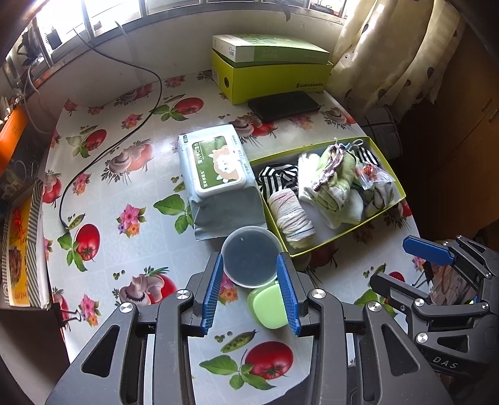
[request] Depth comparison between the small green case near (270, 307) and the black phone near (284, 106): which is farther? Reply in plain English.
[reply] Looks like the black phone.
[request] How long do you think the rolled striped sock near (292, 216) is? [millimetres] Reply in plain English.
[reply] 85 millimeters or so.
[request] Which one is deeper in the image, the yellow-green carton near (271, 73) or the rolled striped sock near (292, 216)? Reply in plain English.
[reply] The yellow-green carton is farther.
